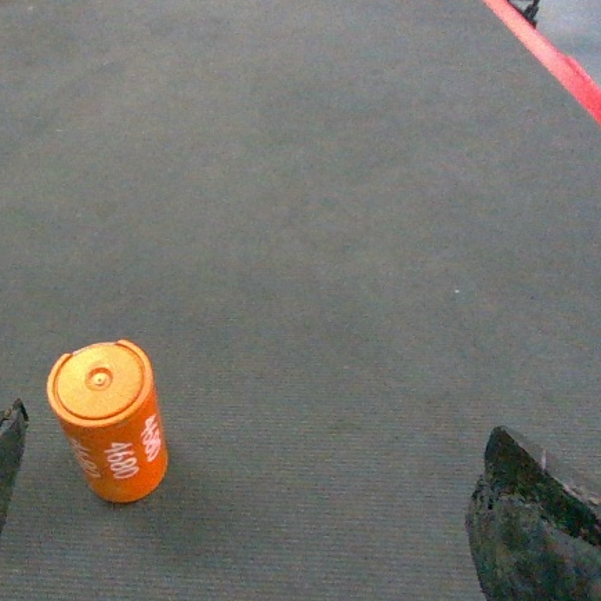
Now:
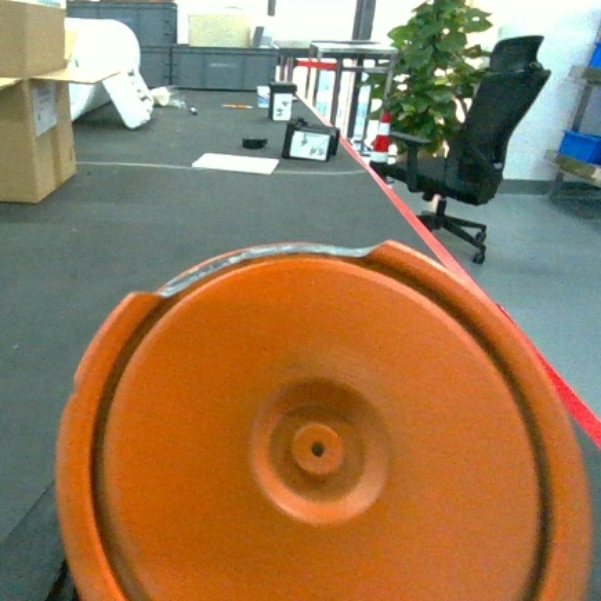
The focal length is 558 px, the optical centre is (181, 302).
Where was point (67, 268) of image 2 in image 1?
[19, 54]
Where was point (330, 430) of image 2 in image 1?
moved
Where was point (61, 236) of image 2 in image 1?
[14, 18]
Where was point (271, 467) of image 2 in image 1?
moved
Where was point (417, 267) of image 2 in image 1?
moved
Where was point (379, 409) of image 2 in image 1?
moved
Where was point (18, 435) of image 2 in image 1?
out of view
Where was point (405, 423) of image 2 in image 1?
moved
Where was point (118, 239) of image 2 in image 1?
[83, 16]
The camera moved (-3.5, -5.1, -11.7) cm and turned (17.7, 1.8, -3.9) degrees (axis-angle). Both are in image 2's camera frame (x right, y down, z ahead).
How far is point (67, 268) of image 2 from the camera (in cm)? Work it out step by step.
Same point in image 1: (19, 54)
Lens distortion: small
Corrected for the turn = (19, 54) rotated by (-17.7, -1.8, 3.9) degrees = (25, 230)
Disparity in x = 25 - 67 = -42 px
Pixels from centre = 25 - 181 = -156 px
Depth = (focal length * move right - pixels from centre * move ahead) / disparity = (558 * (-3.5) - (-156) * (-11.7)) / (-42) = (-1953 - 1825.2) / (-42) = -3778.2 / (-42) = 90.0 cm
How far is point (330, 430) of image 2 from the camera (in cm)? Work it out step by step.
Same point in image 1: it moved, so can't triangulate
Estimated depth ≈ 7.4 cm
